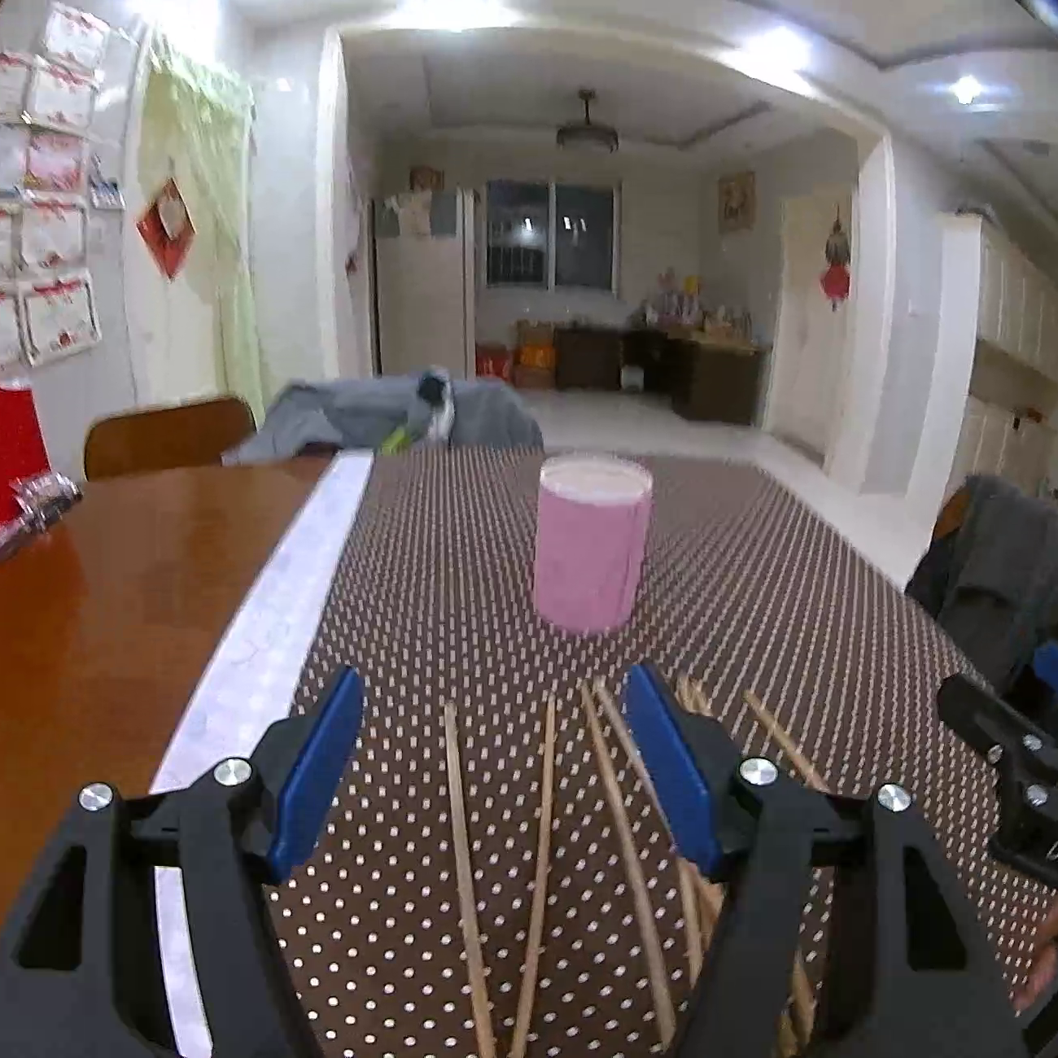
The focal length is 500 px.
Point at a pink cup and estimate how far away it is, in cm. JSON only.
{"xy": [593, 501], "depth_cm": 30.7}
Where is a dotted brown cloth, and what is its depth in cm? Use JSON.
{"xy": [752, 596], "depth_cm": 39.6}
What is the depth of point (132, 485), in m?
0.635
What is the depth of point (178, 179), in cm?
119.6
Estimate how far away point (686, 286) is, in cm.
411.4
